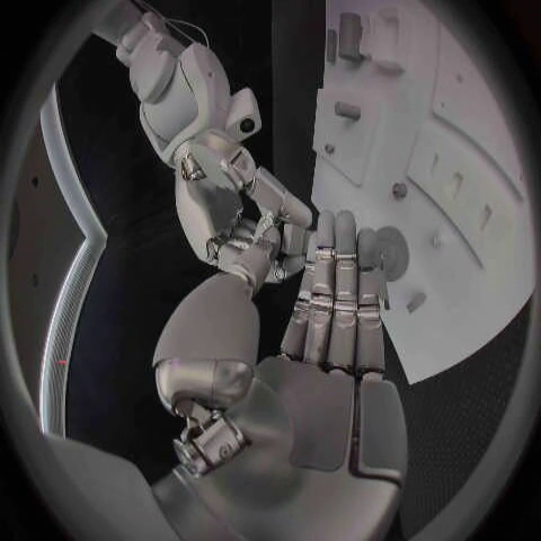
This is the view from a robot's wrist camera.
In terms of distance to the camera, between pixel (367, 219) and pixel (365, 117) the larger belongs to pixel (367, 219).
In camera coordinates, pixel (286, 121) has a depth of 39.4cm.
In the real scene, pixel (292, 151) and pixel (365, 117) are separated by 33.0cm, point to point.
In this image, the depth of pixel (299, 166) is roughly 40.7cm.
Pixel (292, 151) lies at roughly 42.5cm from the camera.
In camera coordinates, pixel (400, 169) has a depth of 11.9cm.
